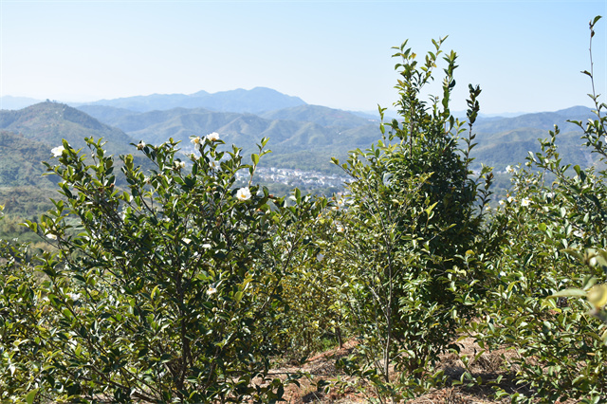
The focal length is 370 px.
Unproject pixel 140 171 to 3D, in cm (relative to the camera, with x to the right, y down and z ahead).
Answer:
(-116, -22, 261)

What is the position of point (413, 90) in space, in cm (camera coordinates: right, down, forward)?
(106, -108, 354)

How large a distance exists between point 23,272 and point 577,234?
216 inches

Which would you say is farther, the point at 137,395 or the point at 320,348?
the point at 320,348

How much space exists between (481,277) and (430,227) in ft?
2.38

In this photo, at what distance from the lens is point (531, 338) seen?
1840 millimetres

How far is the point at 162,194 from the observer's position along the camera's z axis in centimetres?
245

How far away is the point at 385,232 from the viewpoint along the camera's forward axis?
9.05 ft

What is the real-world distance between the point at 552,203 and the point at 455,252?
938 mm

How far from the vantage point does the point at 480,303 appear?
2154mm

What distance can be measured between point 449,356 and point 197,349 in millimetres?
3467

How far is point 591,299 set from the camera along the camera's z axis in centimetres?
60

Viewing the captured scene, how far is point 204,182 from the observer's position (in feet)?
7.64

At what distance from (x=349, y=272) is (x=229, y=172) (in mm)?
1692

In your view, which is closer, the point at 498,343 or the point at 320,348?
the point at 498,343

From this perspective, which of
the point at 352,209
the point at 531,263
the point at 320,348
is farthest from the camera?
the point at 320,348

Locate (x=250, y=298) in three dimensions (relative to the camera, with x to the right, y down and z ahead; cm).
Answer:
(-33, 60, 227)

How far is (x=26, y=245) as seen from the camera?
4234 millimetres

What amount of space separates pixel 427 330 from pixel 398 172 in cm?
148

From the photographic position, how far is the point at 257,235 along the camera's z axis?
246 centimetres

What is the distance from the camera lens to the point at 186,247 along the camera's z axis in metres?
2.37

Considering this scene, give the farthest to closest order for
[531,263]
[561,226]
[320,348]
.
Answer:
[320,348] > [531,263] > [561,226]

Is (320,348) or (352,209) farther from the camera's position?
(320,348)
